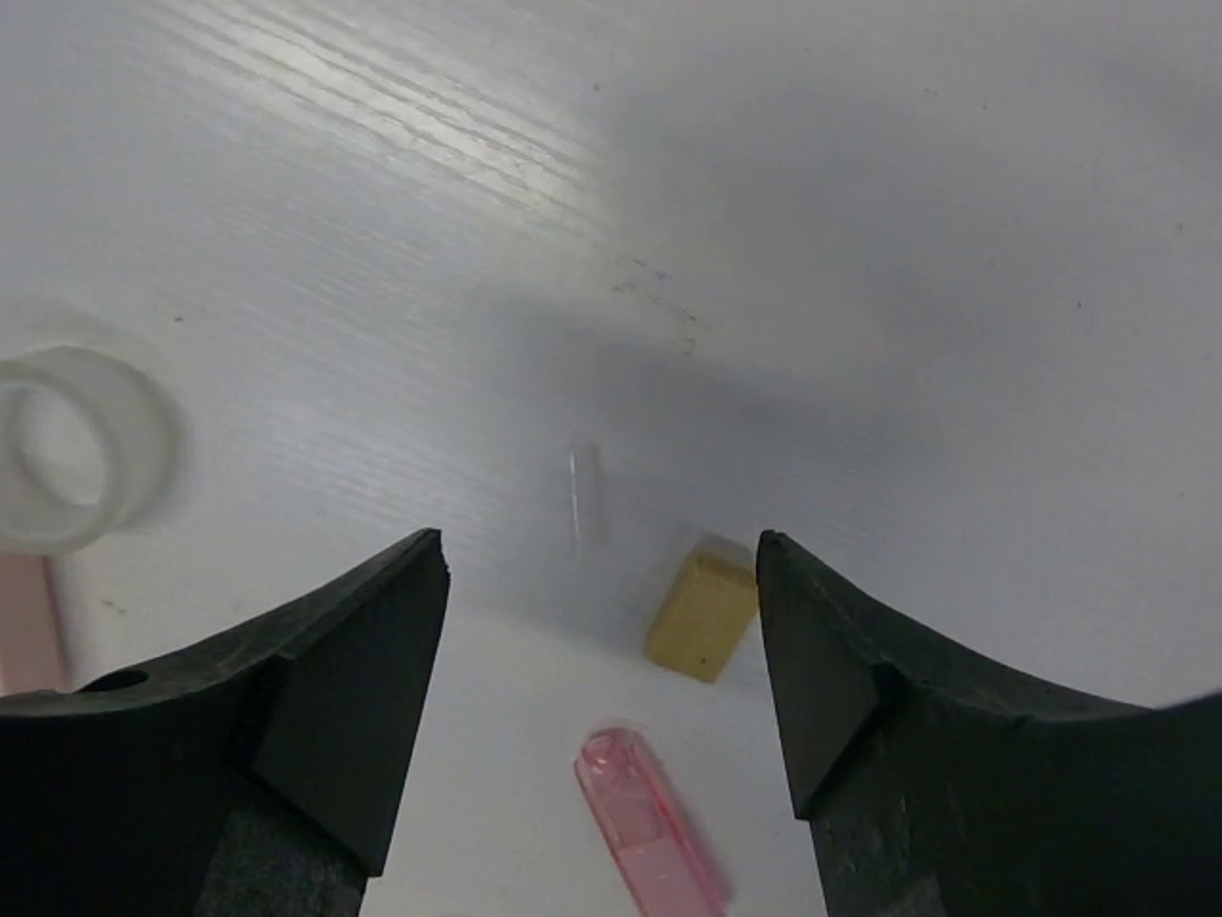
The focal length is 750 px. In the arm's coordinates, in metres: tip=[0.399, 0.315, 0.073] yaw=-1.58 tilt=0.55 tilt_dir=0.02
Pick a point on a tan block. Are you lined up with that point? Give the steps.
Tan block: pixel (711, 606)
Spot straight below the gripper: (611, 458)
Error right in the picture ≈ 0.027 m
Error up in the picture ≈ -0.040 m
Picture right, in the arm's axes = (cos(yaw), sin(yaw)) = (cos(-1.58), sin(-1.58)) = (-0.009, -1.000)
Picture up, in the arm's axes = (-sin(yaw), cos(yaw)) = (1.000, -0.009)
Move = error right × picture right + error up × picture up = 0.027 × (-0.009, -1.000) + (-0.040) × (1.000, -0.009) = (-0.040, -0.027) m
Target = tip + move = (0.399, 0.315) + (-0.040, -0.027) = (0.359, 0.288) m
Length of the move = √((-0.040)² + (-0.027)²) = 0.048 m
Lined up (within 0.02 m)? 0.048 ≥ 0.02, so no
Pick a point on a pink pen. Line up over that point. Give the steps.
Pink pen: pixel (663, 864)
Spot straight below the gripper: (611, 458)
Error right in the picture ≈ 0.016 m
Error up in the picture ≈ -0.139 m
Picture right, in the arm's axes = (cos(yaw), sin(yaw)) = (cos(-1.58), sin(-1.58)) = (-0.009, -1.000)
Picture up, in the arm's axes = (-sin(yaw), cos(yaw)) = (1.000, -0.009)
Move = error right × picture right + error up × picture up = 0.016 × (-0.009, -1.000) + (-0.139) × (1.000, -0.009) = (-0.139, -0.015) m
Target = tip + move = (0.399, 0.315) + (-0.139, -0.015) = (0.260, 0.300) m
Length of the move = √((-0.139)² + (-0.015)²) = 0.140 m
Lined up before the move (within 0.02 m)? 0.140 ≥ 0.02, so no
